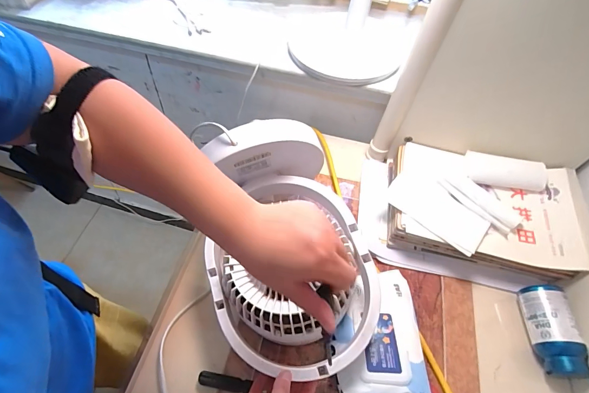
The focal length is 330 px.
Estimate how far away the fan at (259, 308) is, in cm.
42.1
